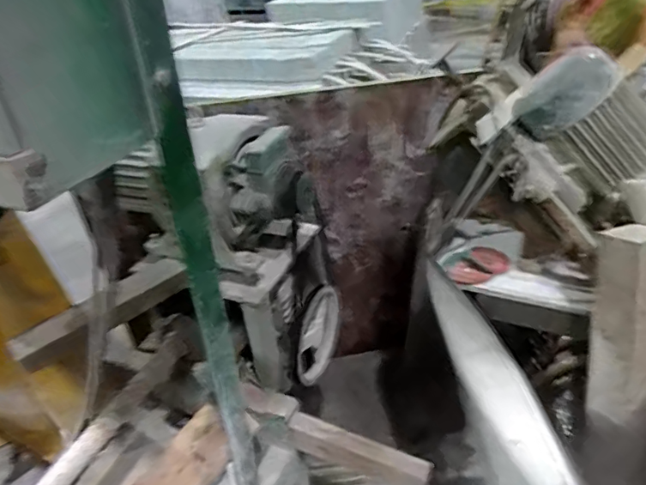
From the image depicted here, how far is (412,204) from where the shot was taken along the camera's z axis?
1403 millimetres

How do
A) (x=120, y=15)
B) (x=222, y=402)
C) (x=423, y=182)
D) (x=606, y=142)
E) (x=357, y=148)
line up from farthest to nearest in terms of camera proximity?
(x=423, y=182) > (x=357, y=148) > (x=606, y=142) > (x=222, y=402) > (x=120, y=15)

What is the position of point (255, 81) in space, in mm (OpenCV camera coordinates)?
(-233, -551, 1718)

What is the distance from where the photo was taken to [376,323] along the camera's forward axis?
1.69 meters

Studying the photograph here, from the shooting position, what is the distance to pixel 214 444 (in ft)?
3.14

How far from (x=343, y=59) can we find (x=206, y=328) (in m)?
1.35

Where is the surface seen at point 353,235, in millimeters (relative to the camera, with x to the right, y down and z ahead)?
(86, -20, 1416)

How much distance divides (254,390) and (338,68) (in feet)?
3.81

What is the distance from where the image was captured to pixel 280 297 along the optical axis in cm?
101.1

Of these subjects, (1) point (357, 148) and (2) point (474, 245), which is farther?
(1) point (357, 148)

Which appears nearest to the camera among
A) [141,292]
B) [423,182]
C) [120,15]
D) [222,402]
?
[120,15]

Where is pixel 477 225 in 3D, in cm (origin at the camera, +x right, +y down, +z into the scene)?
(33.4, -3.8, 110.3)

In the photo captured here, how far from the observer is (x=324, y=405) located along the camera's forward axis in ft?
4.86

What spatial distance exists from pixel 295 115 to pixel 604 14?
1526mm

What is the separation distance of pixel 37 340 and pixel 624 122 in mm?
1000

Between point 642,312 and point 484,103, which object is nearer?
point 642,312

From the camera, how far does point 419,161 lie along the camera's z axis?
1291 mm

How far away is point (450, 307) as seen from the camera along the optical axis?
92.5cm

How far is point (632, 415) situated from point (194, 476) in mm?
755

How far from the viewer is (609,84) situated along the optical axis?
2.530ft

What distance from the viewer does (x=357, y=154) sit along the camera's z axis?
124.3cm

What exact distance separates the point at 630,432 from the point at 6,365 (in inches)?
42.30
